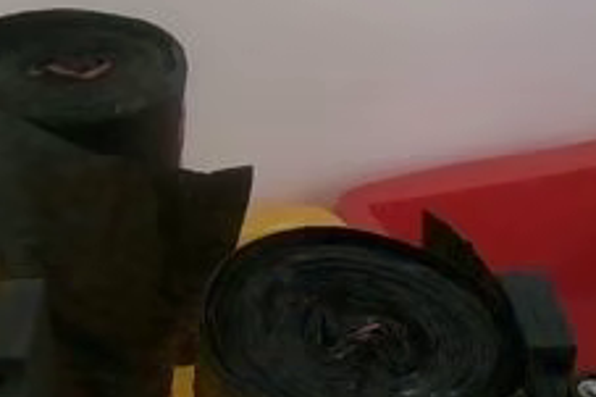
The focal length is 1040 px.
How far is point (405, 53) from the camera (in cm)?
35.6
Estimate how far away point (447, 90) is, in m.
0.374
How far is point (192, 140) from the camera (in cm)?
34.3
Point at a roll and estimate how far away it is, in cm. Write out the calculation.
Location: (361, 353)
Edges: (198, 378), (523, 384)
Span in the image = sqrt((523 - 198)**2 + (384 - 378)**2) = 325 px
Actual span ~ 4.9 cm
Distance = focal length * actual span / span in the image = 1040 * 4.9 / 325 = 15.7 cm
